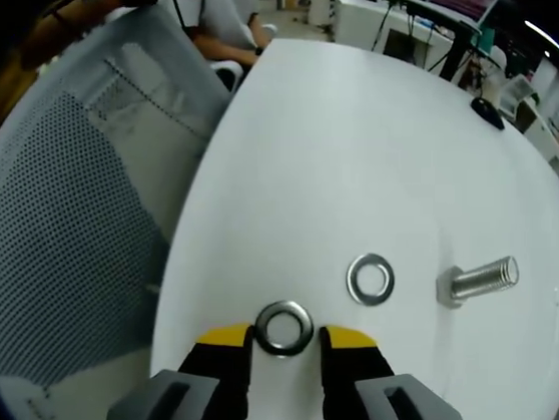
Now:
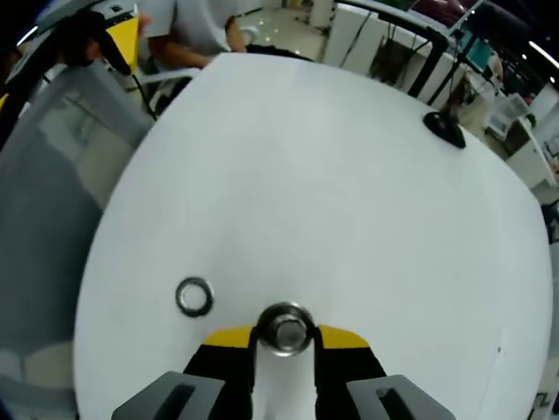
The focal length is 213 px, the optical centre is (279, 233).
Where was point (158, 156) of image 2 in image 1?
[263, 125]
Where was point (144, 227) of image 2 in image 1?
[277, 205]
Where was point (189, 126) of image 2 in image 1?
[289, 98]
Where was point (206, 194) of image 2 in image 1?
[350, 166]
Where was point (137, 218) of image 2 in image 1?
[260, 195]
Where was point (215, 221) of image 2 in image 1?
[372, 193]
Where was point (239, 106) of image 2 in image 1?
[334, 84]
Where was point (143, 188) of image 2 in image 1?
[257, 159]
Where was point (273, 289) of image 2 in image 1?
[442, 259]
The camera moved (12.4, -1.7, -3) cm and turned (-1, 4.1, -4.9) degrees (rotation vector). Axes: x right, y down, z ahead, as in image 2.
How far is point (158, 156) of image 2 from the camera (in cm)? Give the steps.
Match in image 1: (263, 125)
Lens distortion: too large to triangulate
Estimated depth ≈ 21.2 cm
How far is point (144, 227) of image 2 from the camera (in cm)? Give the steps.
Match in image 1: (277, 205)
Lens distortion: too large to triangulate
Estimated depth ≈ 18.3 cm
